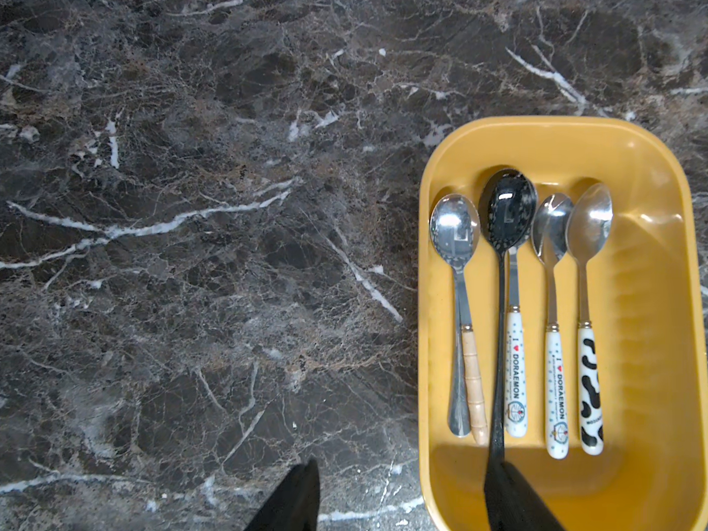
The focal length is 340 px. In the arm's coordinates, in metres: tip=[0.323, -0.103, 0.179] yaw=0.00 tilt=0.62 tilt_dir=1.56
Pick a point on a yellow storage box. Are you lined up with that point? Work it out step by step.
Yellow storage box: at (646, 356)
Going straight down, the gripper lands at: (394, 390)
Error right in the image: about 0.171 m
Error up in the image: about 0.024 m
Image right, in the arm's axes = (cos(yaw), sin(yaw)) = (cos(0.00), sin(0.00)) = (1.000, 0.000)
Image up, in the arm's axes = (-sin(yaw), cos(yaw)) = (0.000, 1.000)
Move = error right * image right + error up * image up = 0.171 * (1.000, 0.000) + 0.024 * (0.000, 1.000) = (0.171, 0.024) m
New position = tip + move = (0.323, -0.103) + (0.171, 0.024) = (0.494, -0.079) m
Length of the move = sqrt(0.171^2 + 0.024^2) = 0.173 m
Lined up (within 0.02 m)? 0.173 >= 0.02, so no
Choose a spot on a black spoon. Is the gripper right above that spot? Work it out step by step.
Black spoon: at (507, 206)
Going straight down, the gripper lands at: (394, 390)
Error right in the image: about 0.081 m
Error up in the image: about 0.124 m
Image right, in the arm's axes = (cos(yaw), sin(yaw)) = (cos(0.00), sin(0.00)) = (1.000, 0.000)
Image up, in the arm's axes = (-sin(yaw), cos(yaw)) = (0.000, 1.000)
Move = error right * image right + error up * image up = 0.081 * (1.000, 0.000) + 0.124 * (0.000, 1.000) = (0.081, 0.124) m
New position = tip + move = (0.323, -0.103) + (0.081, 0.124) = (0.404, 0.021) m
Length of the move = sqrt(0.081^2 + 0.124^2) = 0.148 m
Lined up (within 0.02 m)? 0.148 >= 0.02, so no
